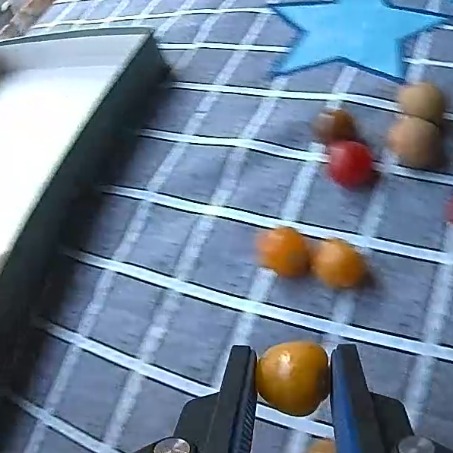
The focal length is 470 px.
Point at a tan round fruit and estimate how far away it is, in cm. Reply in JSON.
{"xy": [422, 99], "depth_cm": 22.1}
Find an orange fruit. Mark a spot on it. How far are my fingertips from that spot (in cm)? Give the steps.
Where the fingertips would meet: pixel (294, 371), depth ≈ 12.9 cm
Orange fruit: pixel (283, 250), depth ≈ 20.0 cm
Ahead = object depth − fingertip depth = 20.0 − 12.9 = 7.1 cm
Right of the fingertips ≈ -0.4 cm
Down from the fingertips ≈ -3.3 cm
Total distance = √(ahead² + right² + down²) = √(7.1² + (-0.4)² + (-3.3)²) = 7.8 cm
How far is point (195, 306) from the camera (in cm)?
21.1
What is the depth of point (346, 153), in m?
0.22
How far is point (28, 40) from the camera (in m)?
0.32
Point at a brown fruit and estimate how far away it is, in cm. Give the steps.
Pixel: (413, 140)
Edge pixels: (414, 118), (414, 168)
Span in pixels = 168 − 118 = 50 px
True span ≈ 2.4 cm
Distance = focal length × true span ÷ span in pixels = 470 × 2.4 ÷ 50 = 22.6 cm
